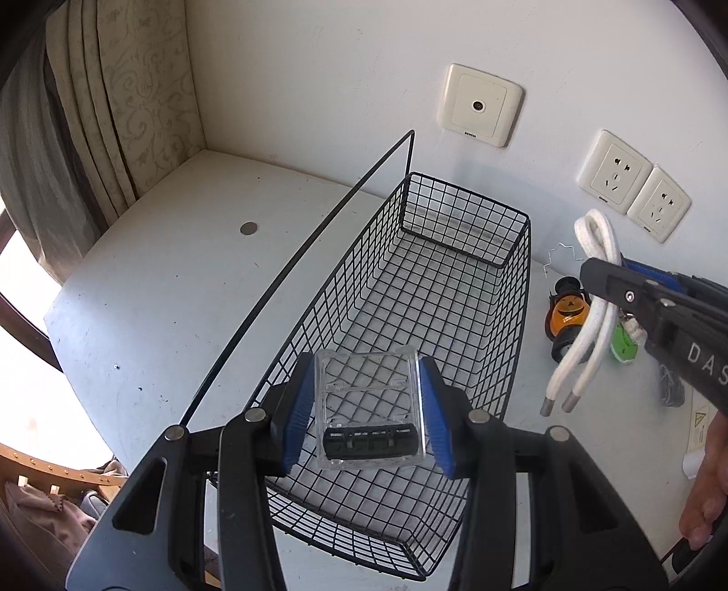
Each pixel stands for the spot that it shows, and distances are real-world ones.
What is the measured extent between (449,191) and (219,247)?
12.49 inches

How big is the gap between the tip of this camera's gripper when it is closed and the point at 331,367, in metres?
0.016

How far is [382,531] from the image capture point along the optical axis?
17.5 cm

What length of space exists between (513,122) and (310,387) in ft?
1.058

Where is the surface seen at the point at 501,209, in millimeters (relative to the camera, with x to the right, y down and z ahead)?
(181, -111, 334)

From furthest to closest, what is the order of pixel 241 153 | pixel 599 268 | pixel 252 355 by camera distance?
pixel 241 153, pixel 252 355, pixel 599 268

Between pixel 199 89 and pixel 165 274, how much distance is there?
37.2 cm

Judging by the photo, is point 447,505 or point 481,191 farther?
point 481,191

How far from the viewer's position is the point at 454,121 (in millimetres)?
267

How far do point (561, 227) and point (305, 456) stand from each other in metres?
0.399

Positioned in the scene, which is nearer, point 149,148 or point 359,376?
point 359,376

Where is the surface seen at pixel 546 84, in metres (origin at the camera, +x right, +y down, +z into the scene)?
(0.187, -0.215, 0.184)

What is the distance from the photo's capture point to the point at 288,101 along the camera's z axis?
0.335 m

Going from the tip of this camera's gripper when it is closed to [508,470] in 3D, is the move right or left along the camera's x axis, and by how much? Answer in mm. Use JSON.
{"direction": "right", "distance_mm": 35}

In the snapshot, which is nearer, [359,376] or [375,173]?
[359,376]

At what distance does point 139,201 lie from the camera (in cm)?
38.0

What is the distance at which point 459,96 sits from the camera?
9.44 inches

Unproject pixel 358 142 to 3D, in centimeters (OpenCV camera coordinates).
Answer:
(-1.0, -21.0, 35.3)

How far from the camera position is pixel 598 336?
0.112m

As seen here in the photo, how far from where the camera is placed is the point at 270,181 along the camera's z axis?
411mm

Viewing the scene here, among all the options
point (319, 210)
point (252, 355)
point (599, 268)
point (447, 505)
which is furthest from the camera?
point (319, 210)

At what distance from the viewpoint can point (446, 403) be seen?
85 millimetres

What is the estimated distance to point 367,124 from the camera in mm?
324

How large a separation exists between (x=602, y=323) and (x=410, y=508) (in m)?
0.207

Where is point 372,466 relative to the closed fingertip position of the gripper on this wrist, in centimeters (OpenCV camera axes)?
(0.3, 4.1, -2.5)

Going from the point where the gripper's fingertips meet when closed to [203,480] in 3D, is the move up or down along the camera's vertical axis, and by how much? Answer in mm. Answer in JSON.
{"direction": "down", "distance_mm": 22}

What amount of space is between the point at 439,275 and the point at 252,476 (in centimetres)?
30.6
